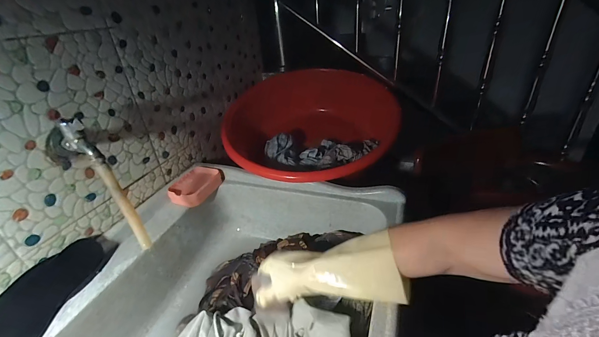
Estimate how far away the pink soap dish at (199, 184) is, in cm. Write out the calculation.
Edges: (175, 204), (219, 168)
True span ~ 14.4 cm
Apparent span = sqrt((219 - 175)**2 + (204 - 168)**2) = 57 px
Focal length ~ 280 px
Depth = focal length * true span / apparent span = 280 * 14.4 / 57 = 70.7 cm
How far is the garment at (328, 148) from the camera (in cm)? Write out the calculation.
Edges: (265, 142), (373, 149)
True span ~ 33.3 cm
Apparent span = sqrt((373 - 265)**2 + (149 - 142)**2) = 108 px
Depth = focal length * true span / apparent span = 280 * 33.3 / 108 = 86.3 cm
